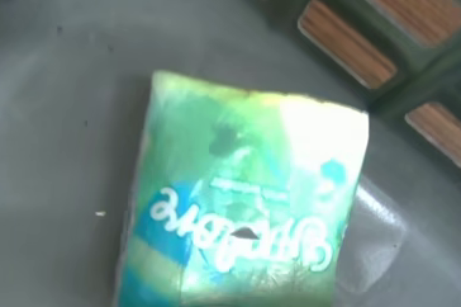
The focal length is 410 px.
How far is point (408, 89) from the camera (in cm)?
9.4
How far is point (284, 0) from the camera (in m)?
0.098
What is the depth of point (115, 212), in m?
0.122
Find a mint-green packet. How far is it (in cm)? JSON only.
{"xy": [252, 155], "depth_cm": 9.4}
